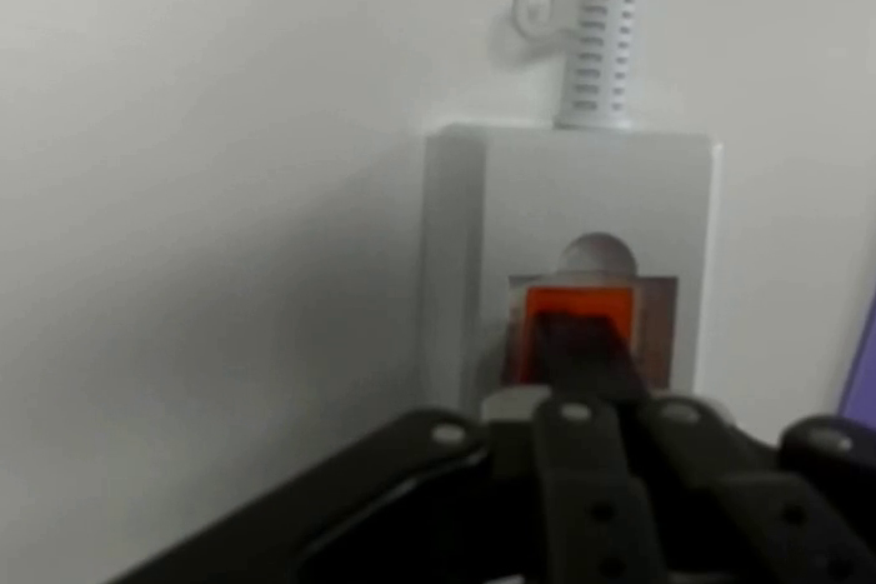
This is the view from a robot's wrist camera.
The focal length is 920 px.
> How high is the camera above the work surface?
It's 7.7 in up.
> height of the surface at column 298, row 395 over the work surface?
Its height is 0.0 in.
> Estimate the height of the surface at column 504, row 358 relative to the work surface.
Its height is 1.3 in.
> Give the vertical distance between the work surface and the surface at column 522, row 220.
Its height is 1.2 in.
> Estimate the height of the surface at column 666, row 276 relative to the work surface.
Its height is 1.3 in.
